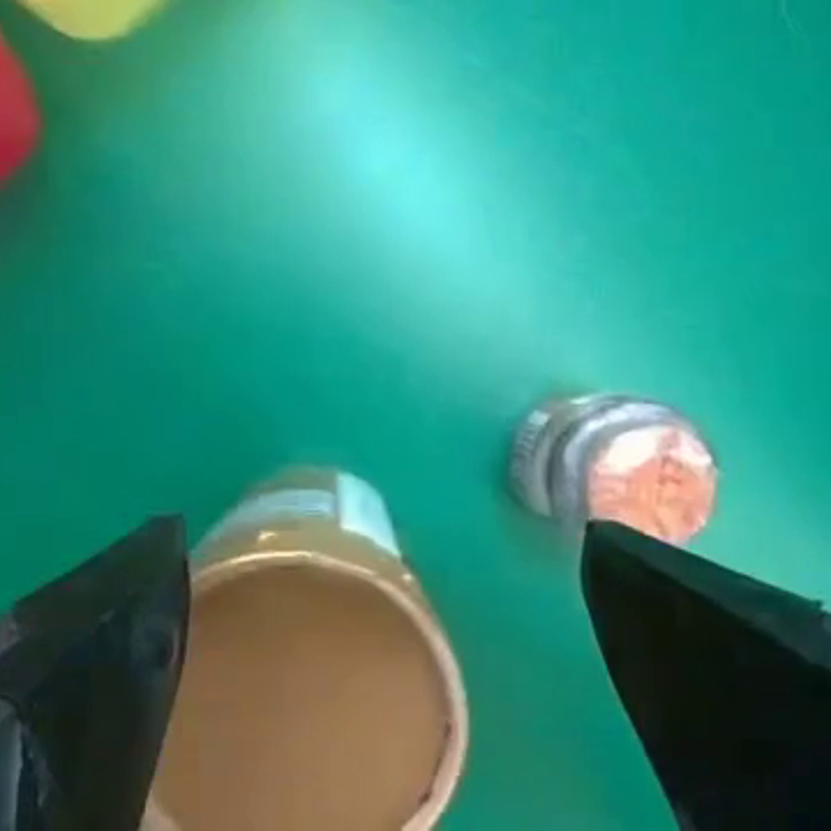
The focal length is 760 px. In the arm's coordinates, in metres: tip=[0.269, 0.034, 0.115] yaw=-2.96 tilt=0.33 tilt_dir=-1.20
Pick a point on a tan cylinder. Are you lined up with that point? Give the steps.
Tan cylinder: at (310, 670)
Going straight down, the gripper lands at: (379, 467)
Offset right in the image ≈ -0.012 m
Offset up in the image ≈ -0.019 m
Image right, in the arm's axes = (cos(yaw), sin(yaw)) = (cos(-2.96), sin(-2.96)) = (-0.984, -0.181)
Image up, in the arm's axes = (-sin(yaw), cos(yaw)) = (0.181, -0.984)
Move = offset right × image right + offset up × image up = -0.012 × (-0.984, -0.181) + (-0.019) × (0.181, -0.984) = (0.008, 0.021) m
Goal = tip + move = (0.269, 0.034) + (0.008, 0.021) = (0.277, 0.055) m
Length of the move = √(0.008² + 0.021²) = 0.022 m
Lined up (within 0.02 m)? 0.022 ≥ 0.02, so no
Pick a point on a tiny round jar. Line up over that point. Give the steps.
Tiny round jar: at (617, 462)
Going straight down, the gripper lands at: (379, 467)
Offset right in the image ≈ 0.052 m
Offset up in the image ≈ 0.007 m
Image right, in the arm's axes = (cos(yaw), sin(yaw)) = (cos(-2.96), sin(-2.96)) = (-0.984, -0.181)
Image up, in the arm's axes = (-sin(yaw), cos(yaw)) = (0.181, -0.984)
Move = offset right × image right + offset up × image up = 0.052 × (-0.984, -0.181) + 0.007 × (0.181, -0.984) = (-0.050, -0.016) m
Goal = tip + move = (0.269, 0.034) + (-0.050, -0.016) = (0.219, 0.018) m
Length of the move = √((-0.050)² + (-0.016)²) = 0.052 m
Already lined up (within 0.02 m)? 0.052 ≥ 0.02, so no
